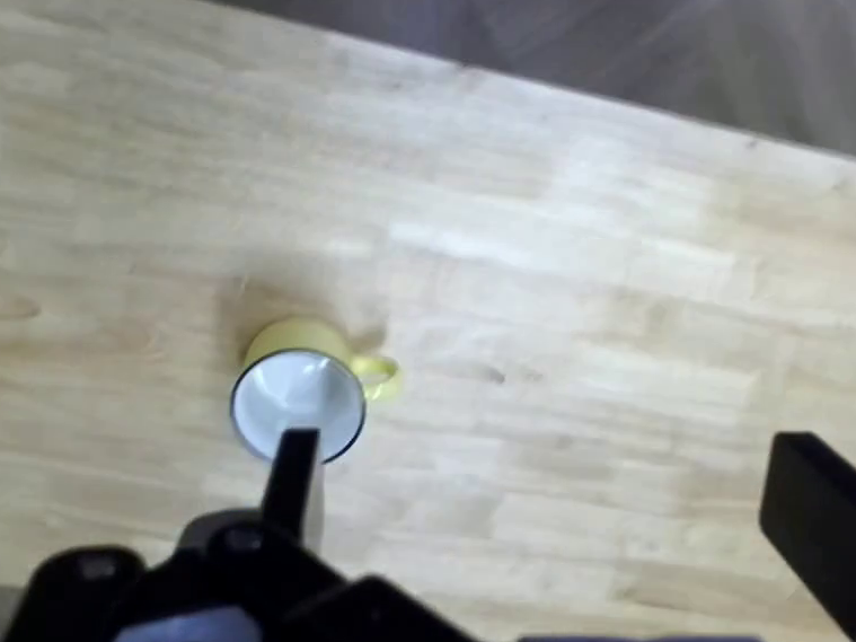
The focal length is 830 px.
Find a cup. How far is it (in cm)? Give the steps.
Location: (311, 383)
Edges: (270, 460), (343, 334)
Apparent size = sqrt((343 - 270)^2 + (460 - 334)^2) = 146 px
Actual size: about 11.0 cm
Depth = focal length * actual size / apparent size = 830 * 11.0 / 146 = 62.5 cm
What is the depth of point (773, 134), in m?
1.36
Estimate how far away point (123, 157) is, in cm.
59.4
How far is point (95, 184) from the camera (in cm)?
59.9
